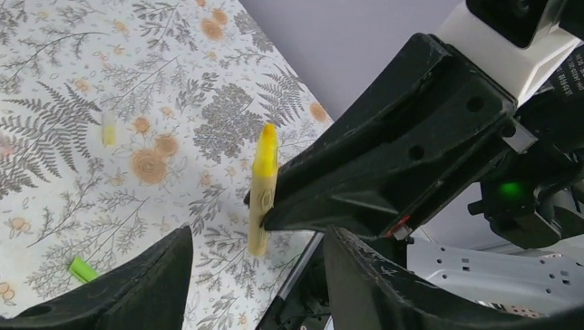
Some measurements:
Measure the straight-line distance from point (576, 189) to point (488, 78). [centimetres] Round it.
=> 18
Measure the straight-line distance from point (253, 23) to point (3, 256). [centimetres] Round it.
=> 55
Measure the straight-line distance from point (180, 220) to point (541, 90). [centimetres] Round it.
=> 37
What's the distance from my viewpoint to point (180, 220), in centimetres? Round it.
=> 46
